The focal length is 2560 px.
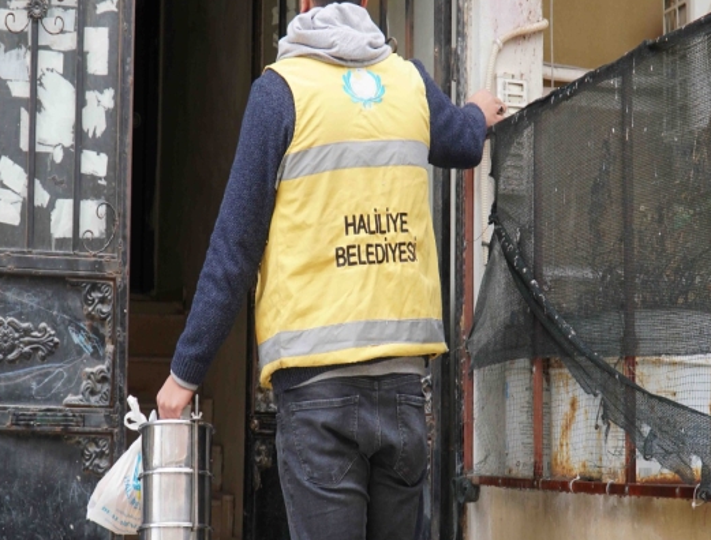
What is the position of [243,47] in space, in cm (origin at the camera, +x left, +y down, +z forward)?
(63, -126, 1450)

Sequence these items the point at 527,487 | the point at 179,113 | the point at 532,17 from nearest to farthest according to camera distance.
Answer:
1. the point at 527,487
2. the point at 532,17
3. the point at 179,113

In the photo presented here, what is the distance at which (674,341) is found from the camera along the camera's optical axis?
6346 mm

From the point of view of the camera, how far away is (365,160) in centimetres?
613

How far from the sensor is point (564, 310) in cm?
738

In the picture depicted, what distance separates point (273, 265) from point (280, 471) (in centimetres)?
49

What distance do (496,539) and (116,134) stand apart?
1.90 meters

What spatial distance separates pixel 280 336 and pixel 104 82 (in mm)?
2798

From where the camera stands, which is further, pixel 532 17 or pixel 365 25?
pixel 532 17

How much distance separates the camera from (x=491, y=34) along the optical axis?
31.2ft

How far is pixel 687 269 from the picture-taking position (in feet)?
20.6

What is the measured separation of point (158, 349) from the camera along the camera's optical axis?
16.6 metres

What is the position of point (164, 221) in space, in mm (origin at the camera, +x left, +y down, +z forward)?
(1383, -351, 18537)

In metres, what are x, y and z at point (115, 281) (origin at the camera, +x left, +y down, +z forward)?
(0.80, 0.04, 8.56)

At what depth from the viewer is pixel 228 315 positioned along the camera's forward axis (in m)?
6.16

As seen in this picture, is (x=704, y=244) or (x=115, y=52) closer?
(x=704, y=244)

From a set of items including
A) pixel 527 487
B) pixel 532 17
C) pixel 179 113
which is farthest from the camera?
pixel 179 113

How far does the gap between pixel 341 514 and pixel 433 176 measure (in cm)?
390

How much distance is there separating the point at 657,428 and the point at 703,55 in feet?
3.07

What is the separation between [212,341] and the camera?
20.2 ft

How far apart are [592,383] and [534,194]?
1.06 metres

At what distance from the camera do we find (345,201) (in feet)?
20.0

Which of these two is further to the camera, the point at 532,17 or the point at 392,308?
the point at 532,17
